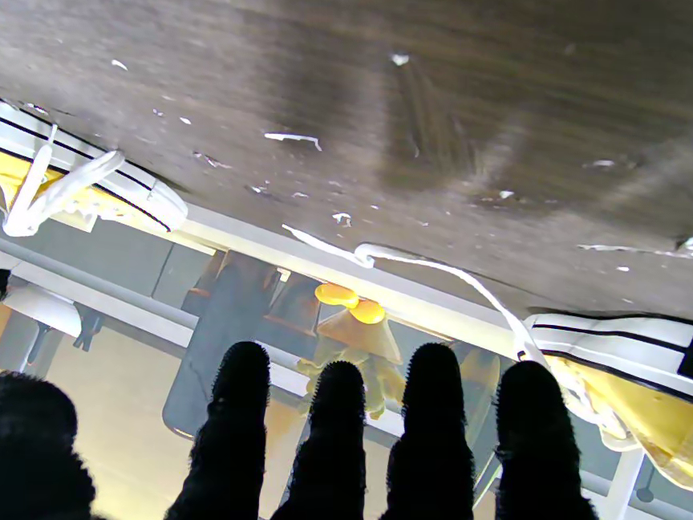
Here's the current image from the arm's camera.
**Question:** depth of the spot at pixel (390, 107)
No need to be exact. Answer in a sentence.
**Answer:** From the viewpoint of this photo, the spot at pixel (390, 107) is 0.10m away.

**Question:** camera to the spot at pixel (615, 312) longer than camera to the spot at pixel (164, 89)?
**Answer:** Yes.

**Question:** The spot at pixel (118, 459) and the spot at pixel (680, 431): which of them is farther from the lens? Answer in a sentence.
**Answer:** Between the spot at pixel (118, 459) and the spot at pixel (680, 431), the object deeper in the scene is the spot at pixel (118, 459).

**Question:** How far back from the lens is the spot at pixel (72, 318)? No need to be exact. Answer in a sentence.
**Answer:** Looking through the camera, the spot at pixel (72, 318) is about 0.55m away.

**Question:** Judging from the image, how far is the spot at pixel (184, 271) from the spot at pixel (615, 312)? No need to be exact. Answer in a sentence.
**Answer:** The distance from the spot at pixel (184, 271) to the spot at pixel (615, 312) is 0.46m.

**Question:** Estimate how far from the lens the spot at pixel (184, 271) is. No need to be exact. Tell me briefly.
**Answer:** The scene depth at the spot at pixel (184, 271) is 0.55m.

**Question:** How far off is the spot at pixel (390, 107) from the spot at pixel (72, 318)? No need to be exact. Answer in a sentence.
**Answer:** The spot at pixel (390, 107) lies at a distance from the spot at pixel (72, 318) of about 0.59m.

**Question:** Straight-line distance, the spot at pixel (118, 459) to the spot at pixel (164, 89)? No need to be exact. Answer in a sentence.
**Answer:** Taking depth into account, the spot at pixel (118, 459) and the spot at pixel (164, 89) are 0.51m apart.

